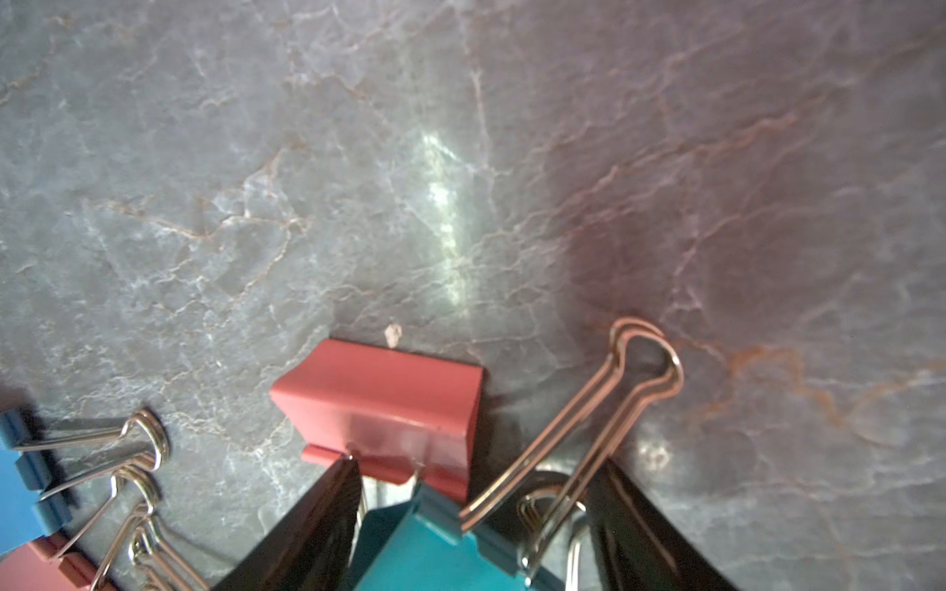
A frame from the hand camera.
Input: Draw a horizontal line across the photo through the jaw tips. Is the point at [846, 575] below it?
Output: Yes
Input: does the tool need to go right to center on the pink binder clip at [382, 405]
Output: No
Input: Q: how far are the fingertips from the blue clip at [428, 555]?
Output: 2.0 cm
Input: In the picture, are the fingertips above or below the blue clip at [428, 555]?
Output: Above
